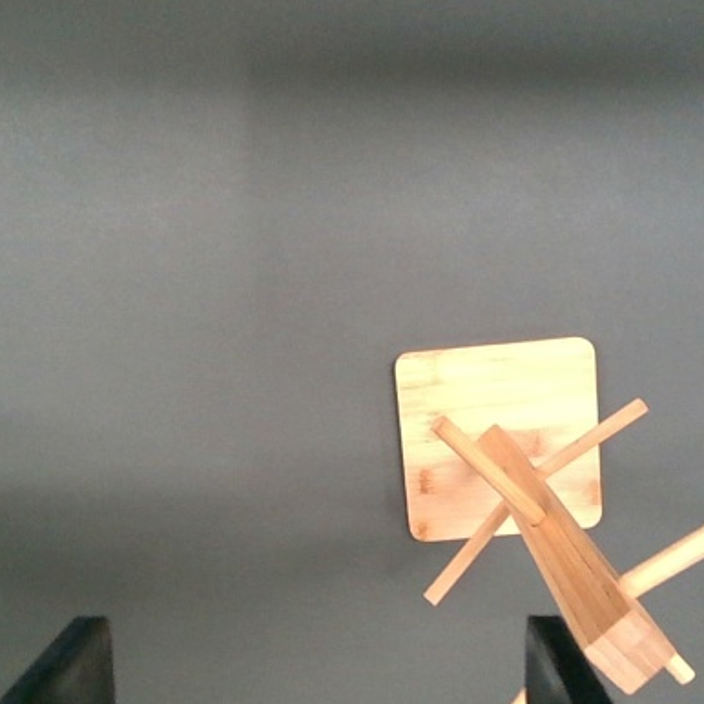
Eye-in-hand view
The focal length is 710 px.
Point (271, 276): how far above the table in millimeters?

0

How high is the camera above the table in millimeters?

586

